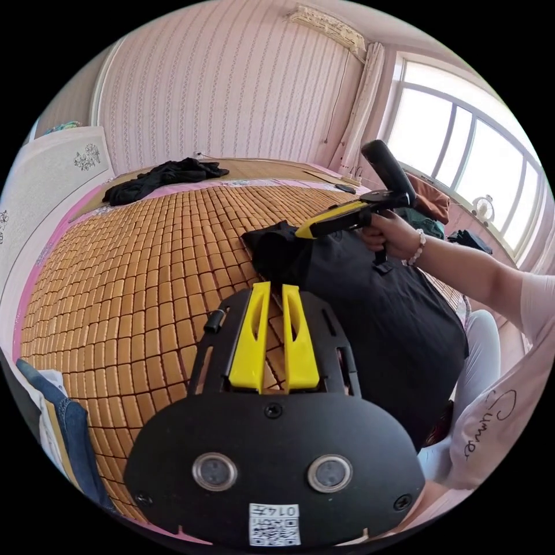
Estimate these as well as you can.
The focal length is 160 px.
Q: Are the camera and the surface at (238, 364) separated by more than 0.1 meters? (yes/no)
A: no
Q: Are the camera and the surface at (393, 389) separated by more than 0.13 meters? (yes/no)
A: yes
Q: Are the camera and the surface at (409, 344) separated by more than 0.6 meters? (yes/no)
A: no
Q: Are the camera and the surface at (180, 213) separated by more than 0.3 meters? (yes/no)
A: yes
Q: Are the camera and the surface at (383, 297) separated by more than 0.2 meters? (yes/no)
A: yes
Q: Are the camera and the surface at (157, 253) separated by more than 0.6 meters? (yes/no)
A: no
